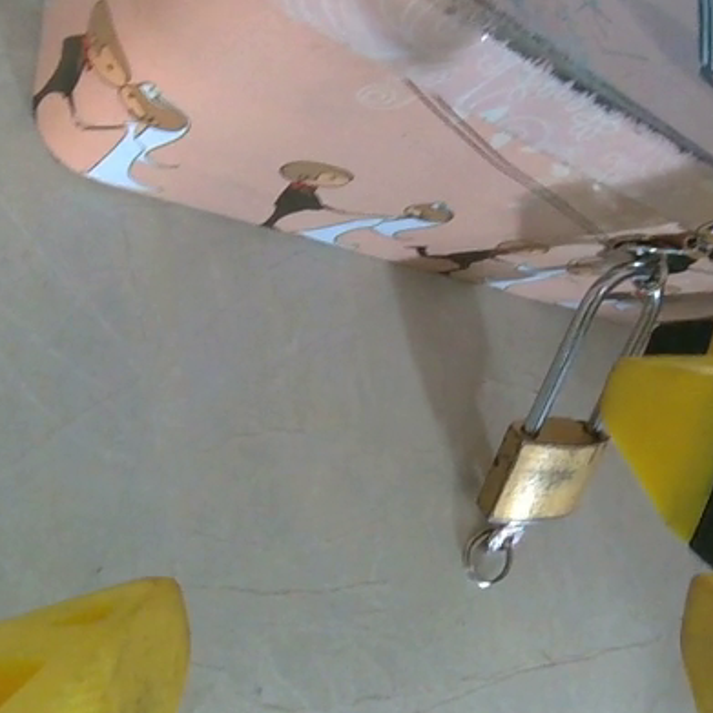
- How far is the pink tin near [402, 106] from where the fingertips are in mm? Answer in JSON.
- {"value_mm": 73}
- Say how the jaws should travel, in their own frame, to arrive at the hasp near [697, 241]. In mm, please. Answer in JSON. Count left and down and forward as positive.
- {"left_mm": -61, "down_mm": -22, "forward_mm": 88}
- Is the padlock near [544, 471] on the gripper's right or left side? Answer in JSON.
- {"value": "right"}
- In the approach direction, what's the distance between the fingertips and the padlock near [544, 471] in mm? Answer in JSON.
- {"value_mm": 82}
